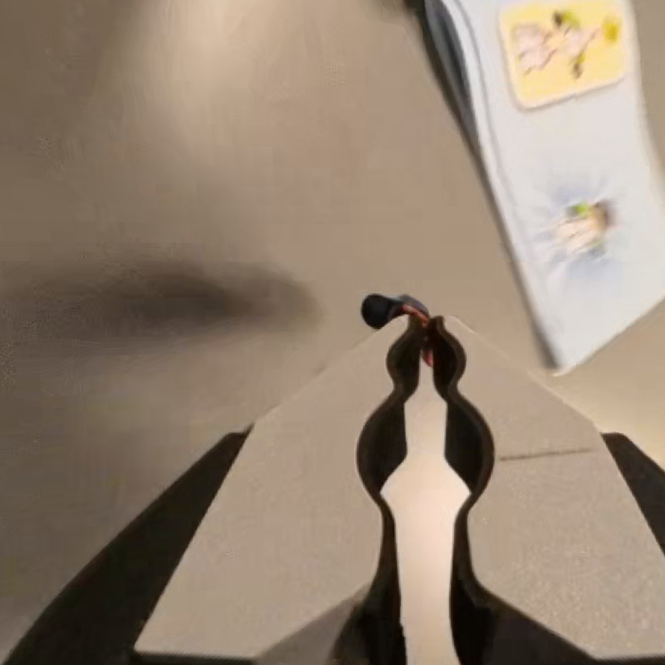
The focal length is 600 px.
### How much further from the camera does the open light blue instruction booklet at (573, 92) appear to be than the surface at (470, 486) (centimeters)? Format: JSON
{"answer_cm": 12.0}

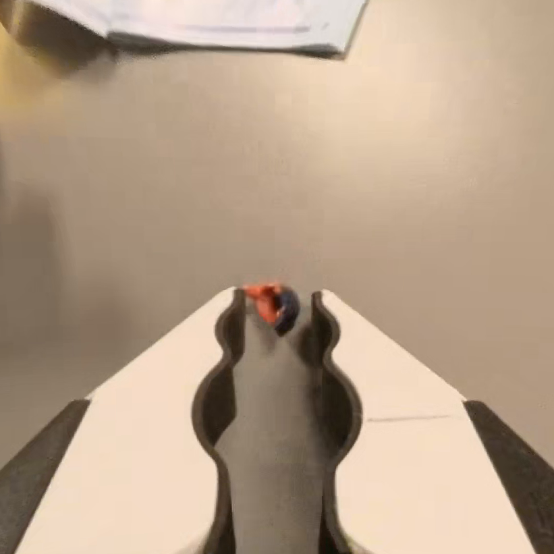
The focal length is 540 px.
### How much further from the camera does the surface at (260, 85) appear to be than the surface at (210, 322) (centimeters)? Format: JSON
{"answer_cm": 8.8}

